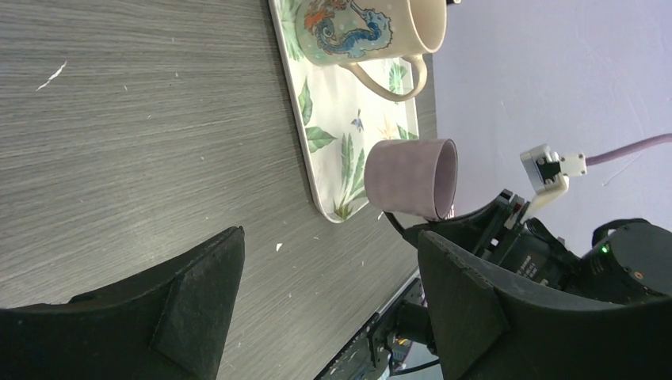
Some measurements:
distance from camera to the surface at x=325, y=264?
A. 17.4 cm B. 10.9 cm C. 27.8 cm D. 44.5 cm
D.

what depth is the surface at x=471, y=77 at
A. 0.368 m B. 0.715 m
B.

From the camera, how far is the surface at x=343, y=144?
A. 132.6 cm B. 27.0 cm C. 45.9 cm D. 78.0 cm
C.

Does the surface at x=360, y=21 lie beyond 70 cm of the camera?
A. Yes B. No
B.

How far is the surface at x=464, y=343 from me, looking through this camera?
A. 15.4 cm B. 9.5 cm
B.

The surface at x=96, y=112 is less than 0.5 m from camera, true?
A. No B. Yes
B.

